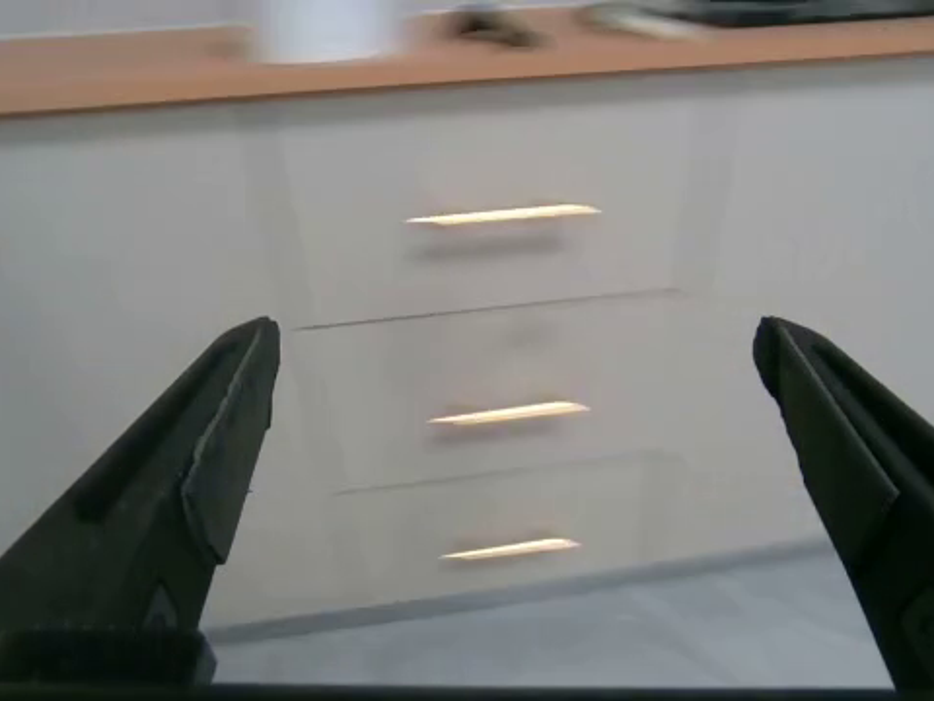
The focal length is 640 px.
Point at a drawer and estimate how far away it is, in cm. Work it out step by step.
Pixel: (405, 372)
Endpoints: (316, 411), (662, 372)
Apparent size = sqrt((662 - 316)**2 + (411 - 372)**2) = 348 px
Real size ~ 35.7 cm
Distance from the camera = focal length * real size / apparent size = 640 * 35.7 / 348 = 65.7 cm
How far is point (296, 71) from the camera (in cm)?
44.7
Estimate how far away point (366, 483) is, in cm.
69.3
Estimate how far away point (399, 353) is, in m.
0.603
